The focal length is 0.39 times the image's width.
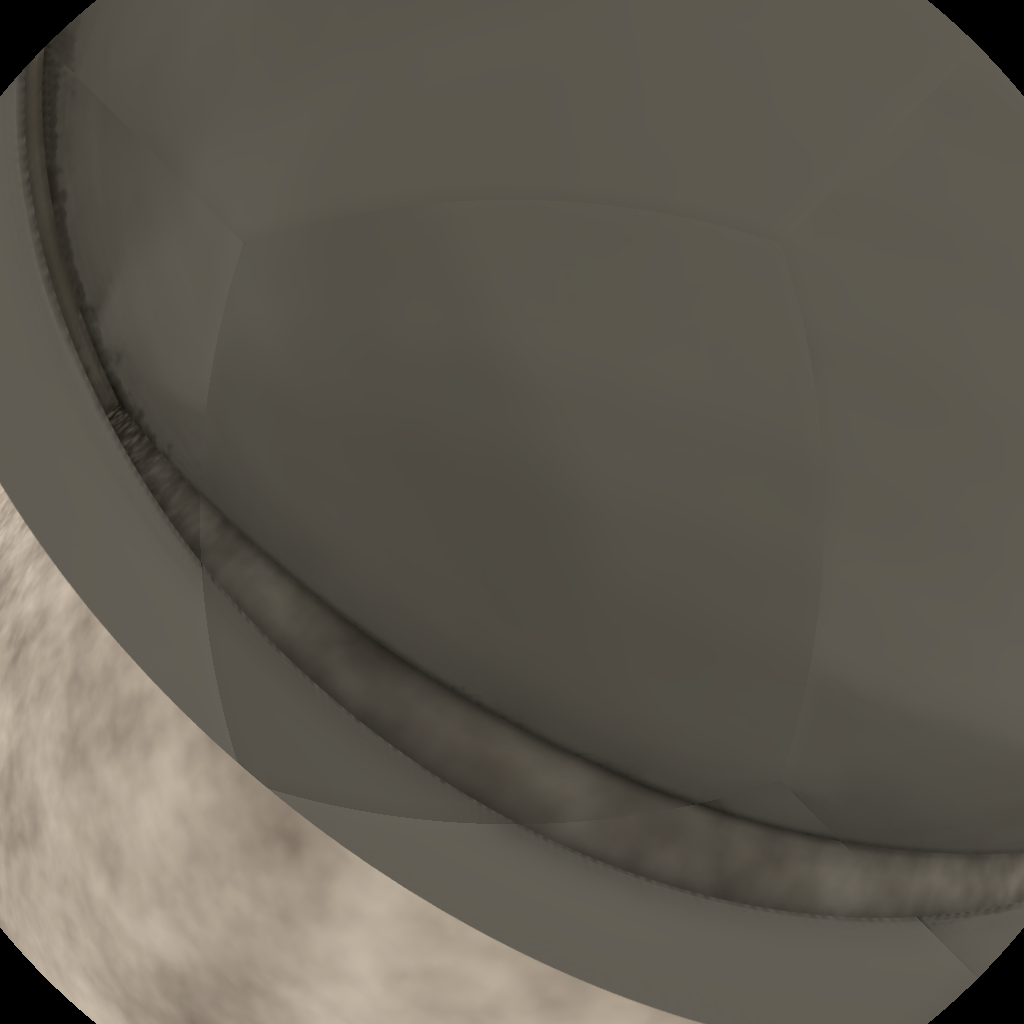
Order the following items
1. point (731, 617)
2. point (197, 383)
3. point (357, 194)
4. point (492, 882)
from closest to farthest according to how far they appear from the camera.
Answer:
point (492, 882)
point (357, 194)
point (731, 617)
point (197, 383)

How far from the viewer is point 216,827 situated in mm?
284

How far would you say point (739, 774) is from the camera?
22.1 cm

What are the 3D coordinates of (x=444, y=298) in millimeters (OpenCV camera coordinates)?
(-20, -65, 108)

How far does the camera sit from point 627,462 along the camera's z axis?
4.48 inches

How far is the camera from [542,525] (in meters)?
0.154

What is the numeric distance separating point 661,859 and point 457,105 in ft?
1.801

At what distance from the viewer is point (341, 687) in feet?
1.458

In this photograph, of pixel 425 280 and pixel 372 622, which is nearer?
pixel 425 280

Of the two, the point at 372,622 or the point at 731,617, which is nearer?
the point at 731,617

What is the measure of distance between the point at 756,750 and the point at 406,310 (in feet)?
0.971

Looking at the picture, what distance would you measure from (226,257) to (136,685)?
682 millimetres

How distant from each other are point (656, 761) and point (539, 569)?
24.0 cm

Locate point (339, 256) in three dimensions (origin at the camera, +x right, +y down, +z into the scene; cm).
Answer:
(-6.3, -9.3, 11.4)

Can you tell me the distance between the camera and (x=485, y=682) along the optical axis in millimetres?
344

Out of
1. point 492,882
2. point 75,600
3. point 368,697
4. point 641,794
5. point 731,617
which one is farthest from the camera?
point 75,600

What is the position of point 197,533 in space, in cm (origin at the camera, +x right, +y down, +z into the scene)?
(-65.2, 4.5, 64.4)

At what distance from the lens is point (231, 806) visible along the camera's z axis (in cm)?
31.0

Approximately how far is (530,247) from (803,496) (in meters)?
0.097

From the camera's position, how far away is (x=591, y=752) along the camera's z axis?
344 millimetres

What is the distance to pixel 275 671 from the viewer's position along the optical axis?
78mm

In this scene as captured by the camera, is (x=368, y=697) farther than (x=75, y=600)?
No

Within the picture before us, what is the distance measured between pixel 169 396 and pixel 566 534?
22.90 inches
